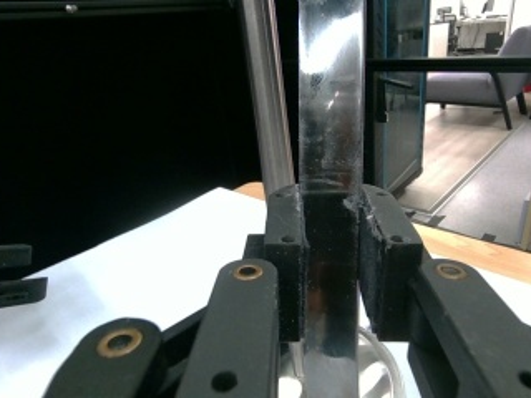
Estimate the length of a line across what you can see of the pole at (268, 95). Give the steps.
True size ≈ 1.6 cm
Edges: (253, 98), (284, 94)
Size in pixels = √((284 − 253)² + (98 − 94)²) = 31 px
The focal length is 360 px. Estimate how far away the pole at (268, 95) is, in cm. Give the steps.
Depth = focal length × true size ÷ size in pixels = 360 × 1.6 ÷ 31 = 18.6 cm
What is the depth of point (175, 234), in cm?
53.1
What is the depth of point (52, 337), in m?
0.37
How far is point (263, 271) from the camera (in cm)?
7.2
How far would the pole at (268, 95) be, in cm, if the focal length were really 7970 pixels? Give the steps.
Depth = focal length × true size ÷ size in pixels = 7970 × 1.6 ÷ 31 = 411.4 cm
